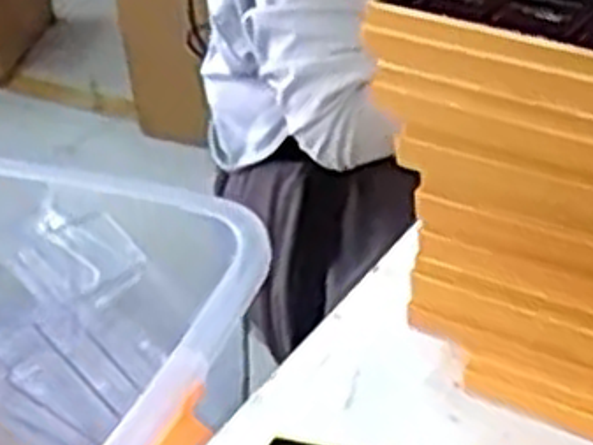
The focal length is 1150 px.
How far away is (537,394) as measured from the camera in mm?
671

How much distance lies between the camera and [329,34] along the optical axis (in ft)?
3.233

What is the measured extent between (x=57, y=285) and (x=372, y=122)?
0.319 meters

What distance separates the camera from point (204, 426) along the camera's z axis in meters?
0.839

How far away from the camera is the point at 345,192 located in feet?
3.687

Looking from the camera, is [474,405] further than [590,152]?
Yes

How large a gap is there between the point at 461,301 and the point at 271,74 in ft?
1.376

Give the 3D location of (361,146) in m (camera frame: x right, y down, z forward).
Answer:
(0.058, -0.067, 1.018)

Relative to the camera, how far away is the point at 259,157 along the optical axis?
118.9cm

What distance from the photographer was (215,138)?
4.046ft

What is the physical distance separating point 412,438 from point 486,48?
0.254 m

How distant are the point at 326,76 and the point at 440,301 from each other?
0.372 m

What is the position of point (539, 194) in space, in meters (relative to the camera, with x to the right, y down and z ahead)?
(0.125, -0.014, 0.584)

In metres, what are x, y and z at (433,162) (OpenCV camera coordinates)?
(0.074, -0.032, 0.617)

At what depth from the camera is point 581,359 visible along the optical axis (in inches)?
24.98

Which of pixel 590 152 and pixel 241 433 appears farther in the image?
pixel 241 433

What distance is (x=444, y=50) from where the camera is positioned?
1.869ft

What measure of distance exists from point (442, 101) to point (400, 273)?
0.790 feet

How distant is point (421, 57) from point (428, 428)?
233mm

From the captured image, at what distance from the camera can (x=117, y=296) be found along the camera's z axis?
1.049 metres
